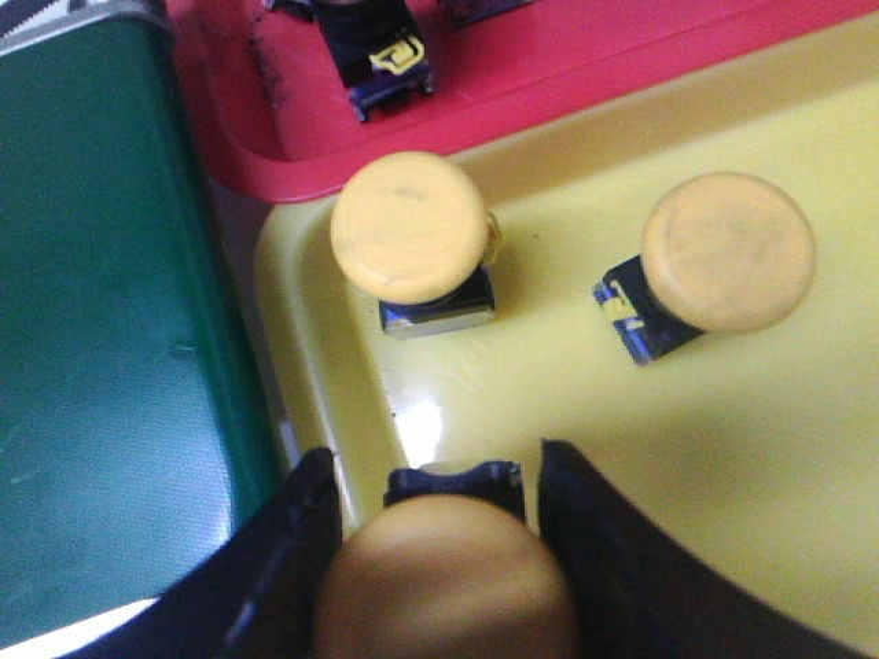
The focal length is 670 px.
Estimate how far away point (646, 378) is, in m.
0.22
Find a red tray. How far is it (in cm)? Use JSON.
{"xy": [279, 131], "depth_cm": 24.9}
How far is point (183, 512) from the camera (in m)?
0.15
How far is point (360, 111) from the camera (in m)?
0.24
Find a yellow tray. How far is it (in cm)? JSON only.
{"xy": [739, 440], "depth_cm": 21.6}
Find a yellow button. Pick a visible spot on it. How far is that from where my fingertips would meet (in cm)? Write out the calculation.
Where the fingertips would meet: pixel (452, 499), depth ~ 11.7 cm
Yellow button: pixel (409, 216), depth ~ 16.0 cm
Forward = object depth - fingertip depth = 16.0 - 11.7 = 4.3 cm
Right of the fingertips ~ -0.9 cm
Down from the fingertips ~ -5.5 cm
Total distance = sqrt(forward**2 + right**2 + down**2) = sqrt(4.3**2 + (-0.9)**2 + (-5.5)**2) = 7.0 cm
